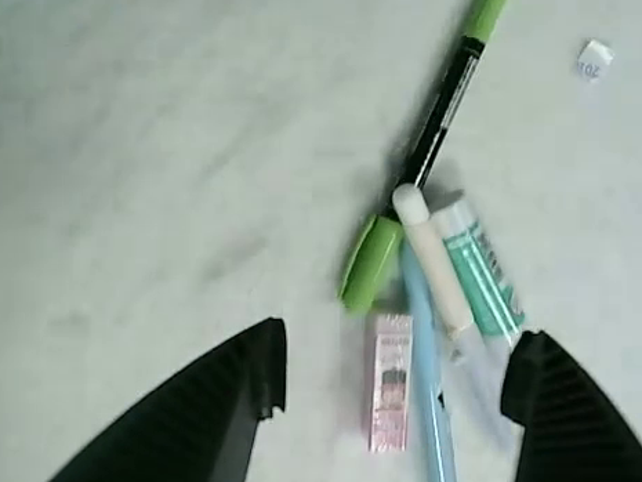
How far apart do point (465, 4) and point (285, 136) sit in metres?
0.088

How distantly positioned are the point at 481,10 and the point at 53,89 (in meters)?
0.164

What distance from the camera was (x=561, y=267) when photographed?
27.2cm

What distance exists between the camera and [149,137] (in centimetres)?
23.8

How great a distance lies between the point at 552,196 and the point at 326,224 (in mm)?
98

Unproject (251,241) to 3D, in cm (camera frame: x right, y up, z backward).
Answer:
(-2.8, 0.0, -25.0)

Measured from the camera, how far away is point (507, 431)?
0.281 meters

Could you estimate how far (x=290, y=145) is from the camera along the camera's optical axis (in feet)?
0.809

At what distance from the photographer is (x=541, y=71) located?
0.844ft

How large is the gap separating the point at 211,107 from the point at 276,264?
6.7 cm

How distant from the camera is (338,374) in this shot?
0.265 meters

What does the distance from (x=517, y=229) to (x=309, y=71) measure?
0.110m

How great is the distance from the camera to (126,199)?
9.47 inches

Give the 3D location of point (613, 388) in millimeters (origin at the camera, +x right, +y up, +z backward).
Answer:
(135, -68, -285)

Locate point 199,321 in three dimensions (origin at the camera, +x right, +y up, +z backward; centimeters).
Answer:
(-4.9, -3.3, -25.2)

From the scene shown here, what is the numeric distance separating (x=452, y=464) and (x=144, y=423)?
20.4cm

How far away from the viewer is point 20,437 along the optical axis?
249 millimetres

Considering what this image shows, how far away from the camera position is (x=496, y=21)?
251 mm
